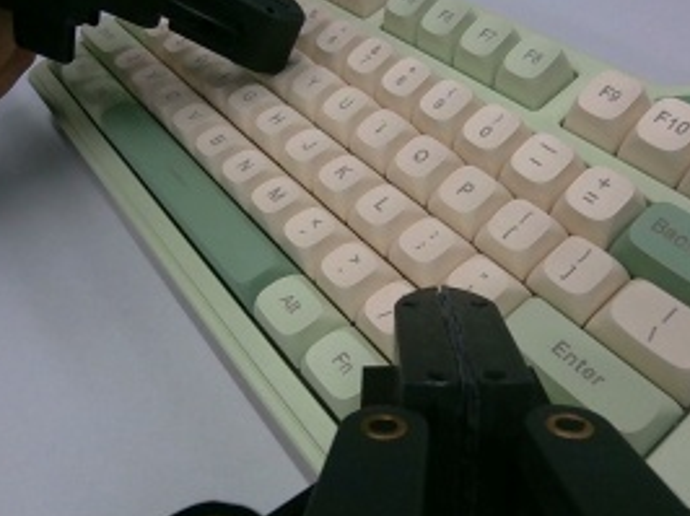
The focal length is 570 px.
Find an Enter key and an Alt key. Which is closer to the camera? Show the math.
Enter key: at (582, 364), depth ≈ 12.2 cm
Alt key: at (289, 309), depth ≈ 14.6 cm
Comparison: 12.2 < 14.6
Closer to the camera: Enter key
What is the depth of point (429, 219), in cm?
15.2
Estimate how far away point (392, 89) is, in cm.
17.9
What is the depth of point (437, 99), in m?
0.17
